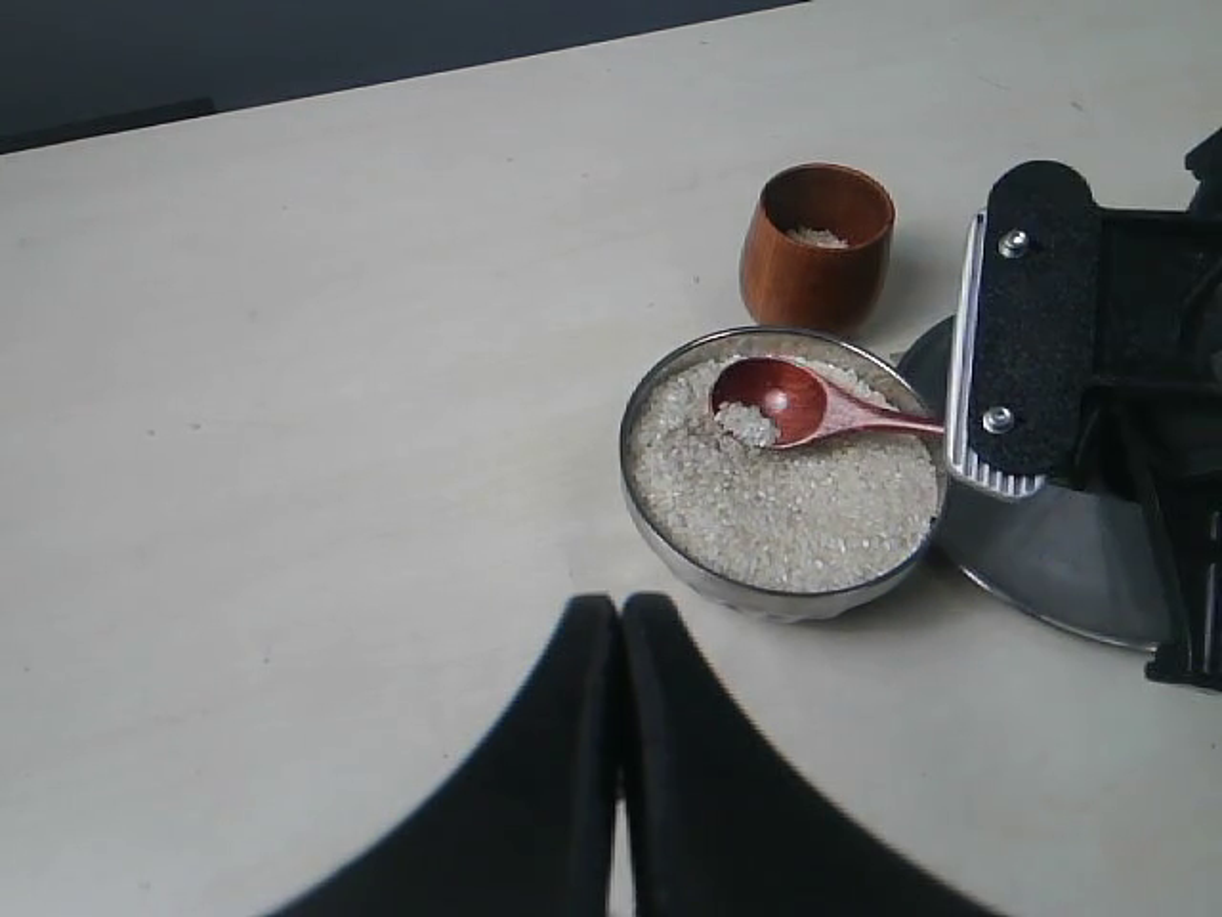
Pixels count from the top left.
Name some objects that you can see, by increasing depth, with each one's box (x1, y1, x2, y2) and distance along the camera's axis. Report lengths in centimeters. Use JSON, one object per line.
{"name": "metal bowl", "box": [621, 327, 947, 623], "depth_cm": 36.3}
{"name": "dark gray plate", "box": [897, 319, 1170, 650], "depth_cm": 42.5}
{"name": "brown cup", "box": [739, 164, 895, 336], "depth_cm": 47.0}

